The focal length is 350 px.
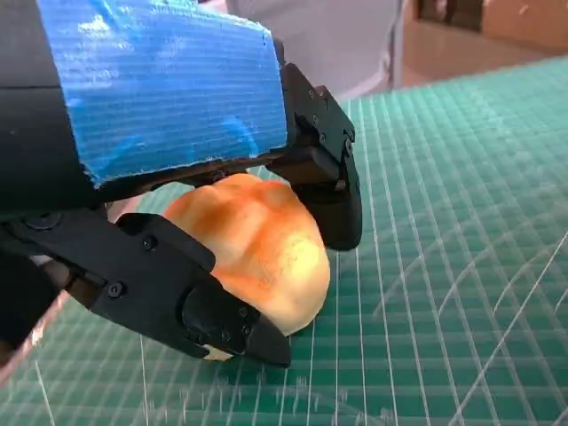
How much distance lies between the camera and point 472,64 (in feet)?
5.675

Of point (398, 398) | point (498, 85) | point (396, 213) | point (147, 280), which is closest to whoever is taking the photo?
point (147, 280)

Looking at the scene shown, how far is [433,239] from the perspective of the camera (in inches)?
6.42

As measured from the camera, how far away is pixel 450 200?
7.11 inches

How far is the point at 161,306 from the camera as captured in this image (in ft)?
0.266

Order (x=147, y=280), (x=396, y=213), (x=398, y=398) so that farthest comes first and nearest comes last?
(x=396, y=213)
(x=398, y=398)
(x=147, y=280)

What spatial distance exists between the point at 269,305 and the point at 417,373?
0.057 metres

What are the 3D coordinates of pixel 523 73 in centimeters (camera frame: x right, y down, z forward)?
(18.8, -11.1, 27.0)

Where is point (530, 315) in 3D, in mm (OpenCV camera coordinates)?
(89, 36, 124)

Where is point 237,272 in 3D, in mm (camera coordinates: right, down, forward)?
(-15, 19, 116)

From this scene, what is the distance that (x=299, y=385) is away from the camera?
12.6 centimetres

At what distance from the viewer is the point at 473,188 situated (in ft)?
0.602

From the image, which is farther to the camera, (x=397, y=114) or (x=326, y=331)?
(x=397, y=114)

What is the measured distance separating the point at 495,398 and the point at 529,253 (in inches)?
2.61

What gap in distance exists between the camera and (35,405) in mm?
149

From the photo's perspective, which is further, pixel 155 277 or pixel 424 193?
pixel 424 193

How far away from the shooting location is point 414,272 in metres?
0.151

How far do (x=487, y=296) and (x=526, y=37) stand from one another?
2116 millimetres

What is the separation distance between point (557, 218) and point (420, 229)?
0.058 metres

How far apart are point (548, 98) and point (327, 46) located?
0.624 metres

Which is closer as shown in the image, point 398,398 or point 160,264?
point 160,264

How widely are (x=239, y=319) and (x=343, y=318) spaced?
2.41 inches

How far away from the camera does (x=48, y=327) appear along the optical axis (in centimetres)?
18.4
